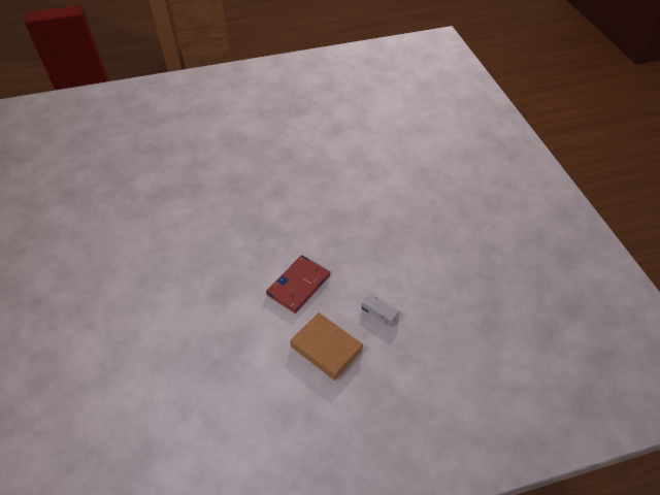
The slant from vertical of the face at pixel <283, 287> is 90 deg.
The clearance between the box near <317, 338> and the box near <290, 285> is 3.6 cm.
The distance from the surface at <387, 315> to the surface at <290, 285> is 17.4 cm.
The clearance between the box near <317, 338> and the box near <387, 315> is 6.1 cm.
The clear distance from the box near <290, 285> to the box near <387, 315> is 8.3 cm.
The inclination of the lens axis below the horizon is 51 deg.
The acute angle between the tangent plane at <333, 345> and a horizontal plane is 0 deg.
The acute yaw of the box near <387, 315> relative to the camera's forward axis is 52 deg.
